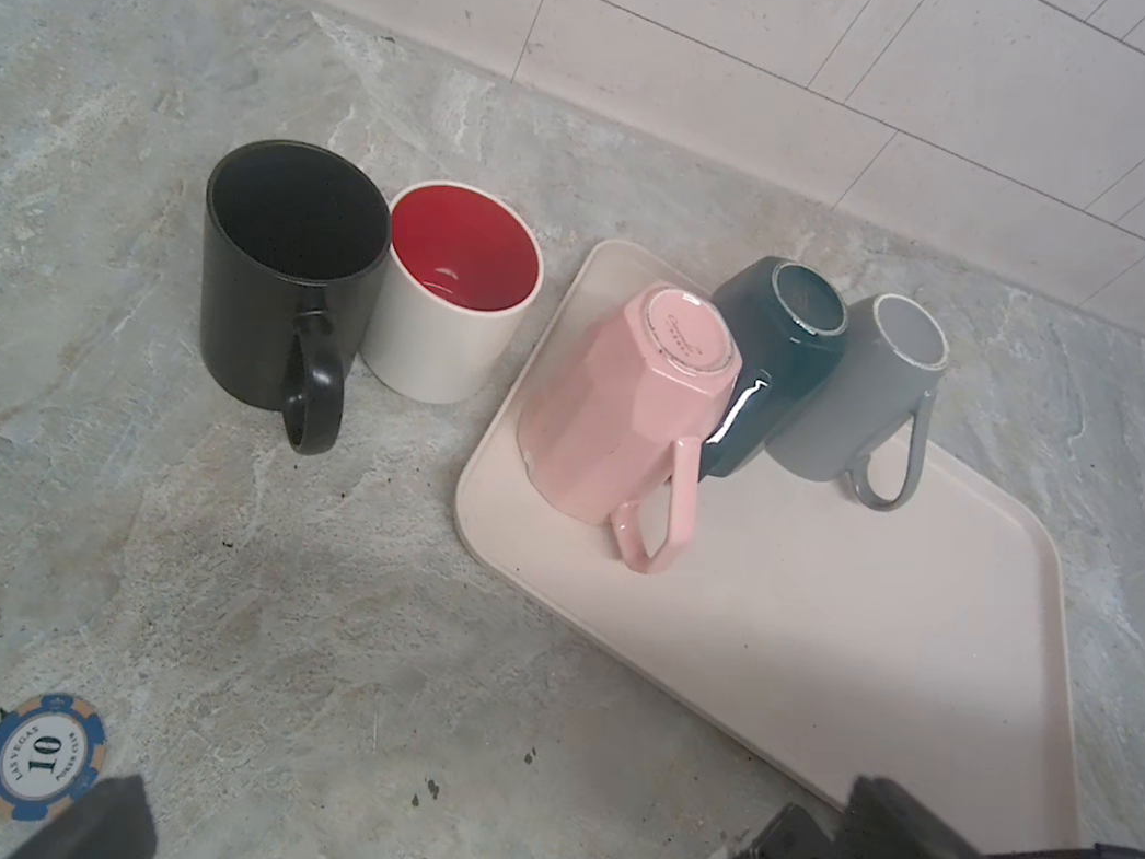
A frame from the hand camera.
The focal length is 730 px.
Suppose the photo is turned upside down. Does the grey mug near x=876, y=394 end up nearer the bottom than the poker chip near x=44, y=754? Format: JSON
=> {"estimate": "yes"}
After a horizontal mirror of the image, is the red-lined mug near x=467, y=266 found to the right or left of the poker chip near x=44, y=754? Format: JSON
=> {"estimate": "left"}
If a robot misplaced the poker chip near x=44, y=754 onto the black mug near x=300, y=217's location, which direction in the image fixes it, left or right? Format: JSON
=> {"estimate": "left"}
If the pink tray near x=854, y=636 were slid straight up to the top edge of the photo, would it still be in the right half? Format: JSON
=> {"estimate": "yes"}
Packing a shelf left to right in the order shown in the photo, does the grey mug near x=876, y=394 go in after or before the black mug near x=300, y=217? Format: JSON
=> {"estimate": "after"}
If fog creeps into the image from the top edge, which of the grey mug near x=876, y=394 or the poker chip near x=44, y=754 is swallowed first? Format: JSON
=> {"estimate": "the grey mug"}
